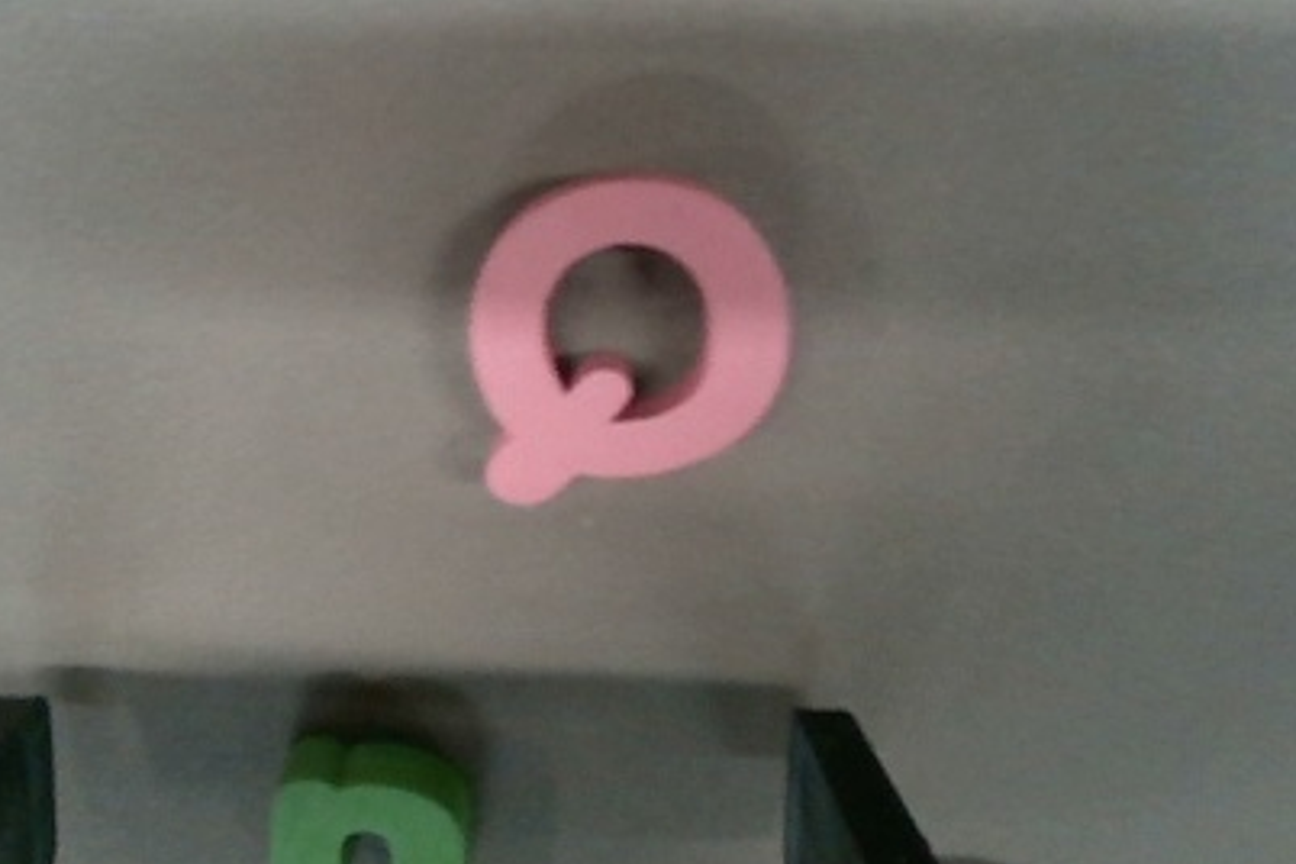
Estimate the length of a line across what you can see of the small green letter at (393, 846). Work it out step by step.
Physical span ≈ 2.3 cm
Endpoints: (273, 833), (465, 855)
Span in the image = sqrt((465 - 273)^2 + (855 - 833)^2) = 193 px
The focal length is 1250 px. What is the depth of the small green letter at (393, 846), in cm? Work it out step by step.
Distance from the camera = focal length * physical span / span in the image = 1250 * 2.3 / 193 = 14.9 cm
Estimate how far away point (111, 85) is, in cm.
13.1
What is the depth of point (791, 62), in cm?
12.8
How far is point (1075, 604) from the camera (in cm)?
14.3
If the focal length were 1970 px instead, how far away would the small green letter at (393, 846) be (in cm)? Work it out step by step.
Distance from the camera = focal length * physical span / span in the image = 1970 * 2.3 / 193 = 23.5 cm
